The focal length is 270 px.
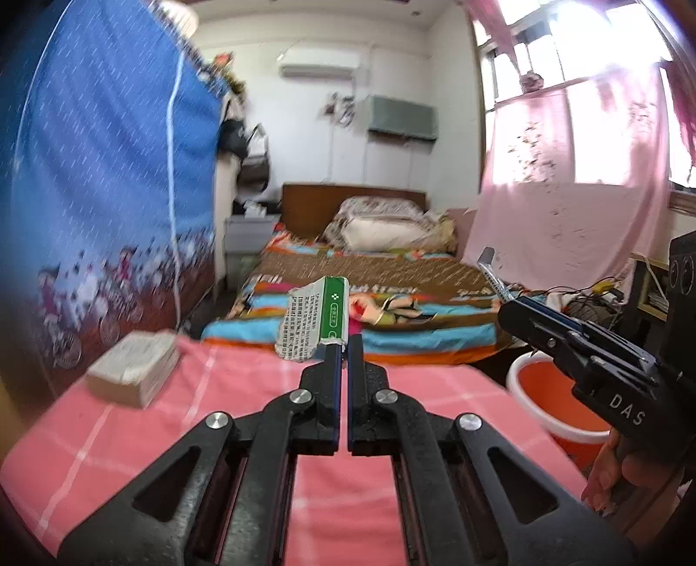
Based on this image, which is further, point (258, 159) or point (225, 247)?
point (258, 159)

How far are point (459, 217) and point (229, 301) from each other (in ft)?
6.494

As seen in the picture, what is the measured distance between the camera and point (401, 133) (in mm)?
2350

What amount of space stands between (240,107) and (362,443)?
8.554 feet

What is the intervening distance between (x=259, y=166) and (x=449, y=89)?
1.994 metres

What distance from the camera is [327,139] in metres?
2.380

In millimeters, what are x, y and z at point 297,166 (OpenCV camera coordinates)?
(-441, -1083, 2413)

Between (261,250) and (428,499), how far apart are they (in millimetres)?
2142

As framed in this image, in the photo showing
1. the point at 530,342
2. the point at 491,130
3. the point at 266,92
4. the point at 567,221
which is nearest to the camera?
the point at 530,342

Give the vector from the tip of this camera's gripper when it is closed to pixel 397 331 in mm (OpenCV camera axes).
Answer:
(139, 101, 526)

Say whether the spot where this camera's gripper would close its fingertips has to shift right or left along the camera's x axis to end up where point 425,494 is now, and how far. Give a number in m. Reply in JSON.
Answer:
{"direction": "right", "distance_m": 0.018}

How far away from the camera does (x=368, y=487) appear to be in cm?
16.2

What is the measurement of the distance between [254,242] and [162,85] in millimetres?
1454

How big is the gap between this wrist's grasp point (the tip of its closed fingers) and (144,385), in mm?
241

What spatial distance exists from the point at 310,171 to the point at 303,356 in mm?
2581

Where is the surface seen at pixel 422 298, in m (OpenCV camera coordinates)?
(0.307, 0.077, 1.000)

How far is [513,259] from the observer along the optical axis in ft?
4.524

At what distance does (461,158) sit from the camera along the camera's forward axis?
6.526ft

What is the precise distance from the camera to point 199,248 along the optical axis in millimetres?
1334

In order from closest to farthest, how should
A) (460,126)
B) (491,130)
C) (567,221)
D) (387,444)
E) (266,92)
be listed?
(387,444), (567,221), (491,130), (460,126), (266,92)

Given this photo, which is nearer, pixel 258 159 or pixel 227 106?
pixel 227 106

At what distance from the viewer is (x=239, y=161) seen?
7.266 ft

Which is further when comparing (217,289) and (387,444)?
(217,289)

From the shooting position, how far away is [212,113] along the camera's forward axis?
1.310 m

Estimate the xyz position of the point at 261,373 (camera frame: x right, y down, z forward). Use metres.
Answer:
(-0.103, 0.120, 0.313)

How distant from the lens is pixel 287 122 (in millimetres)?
2282

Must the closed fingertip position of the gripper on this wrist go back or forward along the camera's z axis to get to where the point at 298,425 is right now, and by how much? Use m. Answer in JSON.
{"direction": "back", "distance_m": 0.061}
